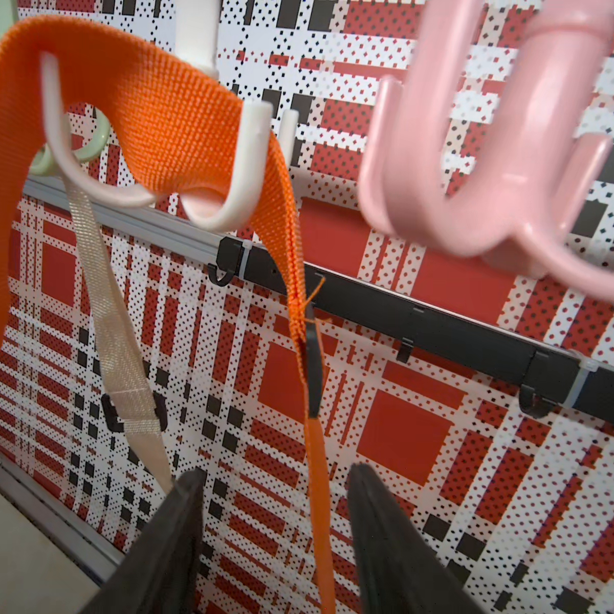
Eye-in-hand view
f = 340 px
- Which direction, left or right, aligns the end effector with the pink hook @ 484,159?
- right
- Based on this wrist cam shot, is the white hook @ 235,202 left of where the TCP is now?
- yes
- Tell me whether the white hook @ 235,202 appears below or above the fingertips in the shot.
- above
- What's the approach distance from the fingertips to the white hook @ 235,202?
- 0.034 m
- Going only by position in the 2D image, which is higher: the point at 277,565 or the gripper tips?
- the gripper tips
